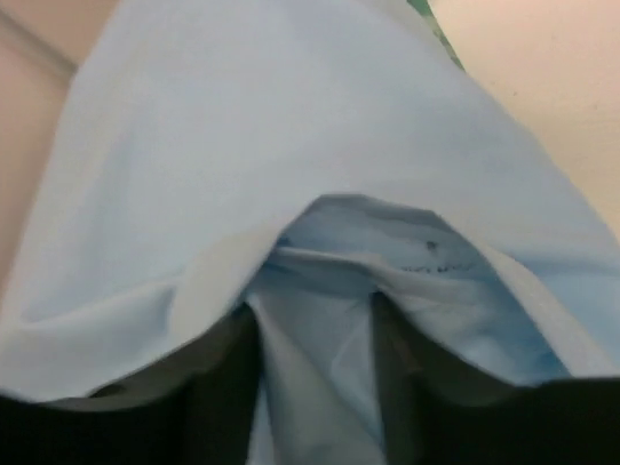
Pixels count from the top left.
Q1. Depth to pixel (521, 15), please. (Unit: mm) Roughly is fine.
A1. 390 mm.

Q2. What's the depth to pixel (185, 459) (mm)? Roughly is fine.
A2. The depth is 66 mm.

Q3. Identify the one closer to the camera: pixel (423, 395) or pixel (566, 113).
A3. I'd say pixel (423, 395).

